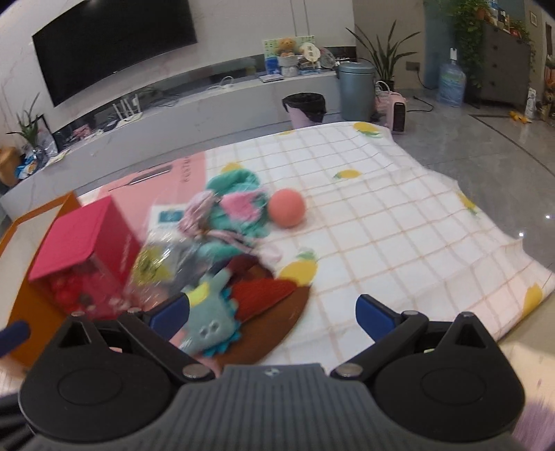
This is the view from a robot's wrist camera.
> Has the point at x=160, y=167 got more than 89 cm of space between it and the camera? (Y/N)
N
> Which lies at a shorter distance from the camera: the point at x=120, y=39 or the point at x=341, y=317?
the point at x=341, y=317
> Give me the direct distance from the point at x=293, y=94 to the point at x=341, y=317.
166.2 cm
